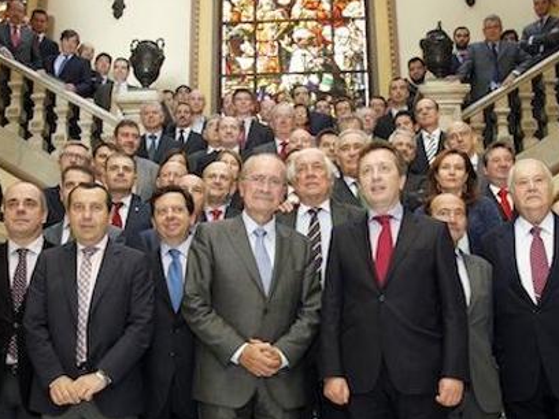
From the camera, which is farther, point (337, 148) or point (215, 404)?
point (337, 148)

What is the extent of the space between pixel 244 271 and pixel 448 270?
725mm

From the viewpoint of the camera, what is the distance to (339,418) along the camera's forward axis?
291 cm

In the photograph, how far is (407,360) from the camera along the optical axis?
8.45 ft

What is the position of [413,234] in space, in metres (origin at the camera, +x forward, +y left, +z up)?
(2.74, -0.46, -0.09)

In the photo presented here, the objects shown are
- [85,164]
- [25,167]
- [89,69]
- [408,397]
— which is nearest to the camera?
[408,397]

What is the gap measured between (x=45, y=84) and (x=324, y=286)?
489cm

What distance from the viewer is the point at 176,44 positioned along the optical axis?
1014 centimetres

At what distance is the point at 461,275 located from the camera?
9.76 ft

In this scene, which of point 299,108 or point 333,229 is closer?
point 333,229

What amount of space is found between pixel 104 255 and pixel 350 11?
8.23 m

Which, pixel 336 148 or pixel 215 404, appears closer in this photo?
pixel 215 404

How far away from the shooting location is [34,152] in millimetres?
6684

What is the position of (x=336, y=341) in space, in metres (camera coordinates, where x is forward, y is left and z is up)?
(2.67, -0.19, -0.45)

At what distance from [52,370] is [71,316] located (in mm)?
205

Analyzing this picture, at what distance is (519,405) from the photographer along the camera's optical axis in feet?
9.04

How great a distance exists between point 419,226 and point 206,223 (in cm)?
80

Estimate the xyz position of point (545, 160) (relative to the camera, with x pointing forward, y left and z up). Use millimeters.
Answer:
(6356, -2133, 387)

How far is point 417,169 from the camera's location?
5.21 meters

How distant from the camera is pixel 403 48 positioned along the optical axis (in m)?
9.92

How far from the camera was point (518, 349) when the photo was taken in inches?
109

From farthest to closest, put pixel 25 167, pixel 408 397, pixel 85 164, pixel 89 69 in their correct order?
pixel 89 69
pixel 25 167
pixel 85 164
pixel 408 397

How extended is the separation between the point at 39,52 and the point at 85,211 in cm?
590
